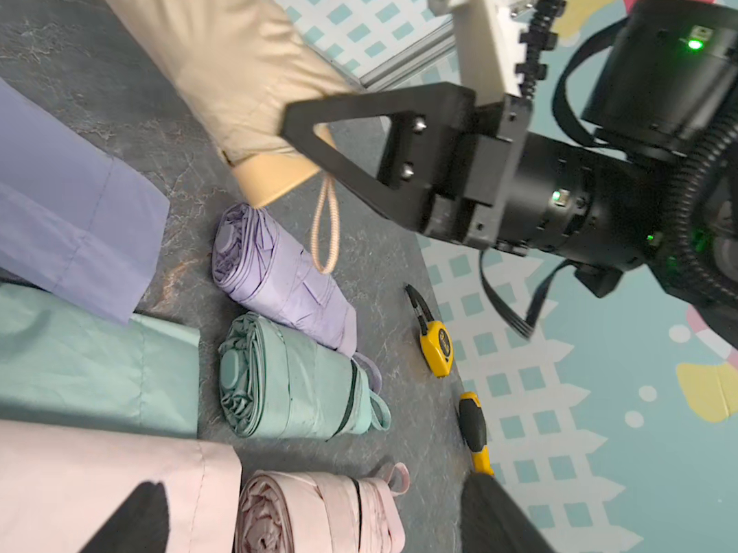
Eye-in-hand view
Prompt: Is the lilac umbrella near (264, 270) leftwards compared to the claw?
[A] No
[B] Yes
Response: [B] Yes

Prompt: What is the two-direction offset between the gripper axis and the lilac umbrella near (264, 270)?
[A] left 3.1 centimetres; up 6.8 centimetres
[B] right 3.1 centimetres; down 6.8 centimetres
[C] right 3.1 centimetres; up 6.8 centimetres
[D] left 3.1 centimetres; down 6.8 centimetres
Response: [D] left 3.1 centimetres; down 6.8 centimetres

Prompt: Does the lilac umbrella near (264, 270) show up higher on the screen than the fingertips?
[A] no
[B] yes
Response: [B] yes

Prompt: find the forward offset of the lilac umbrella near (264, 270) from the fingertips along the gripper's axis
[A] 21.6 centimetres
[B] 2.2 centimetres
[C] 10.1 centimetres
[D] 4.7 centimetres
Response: [A] 21.6 centimetres

